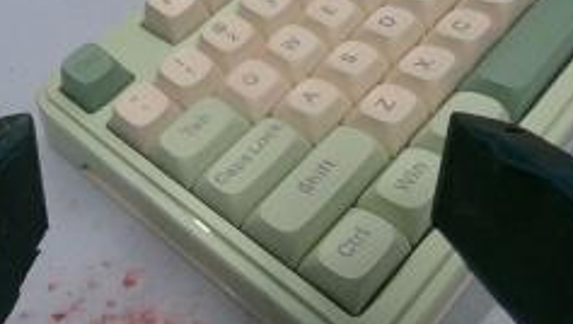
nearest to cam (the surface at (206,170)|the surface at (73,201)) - The surface at (206,170)
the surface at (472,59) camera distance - 16.1 cm
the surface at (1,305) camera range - 7.9 cm
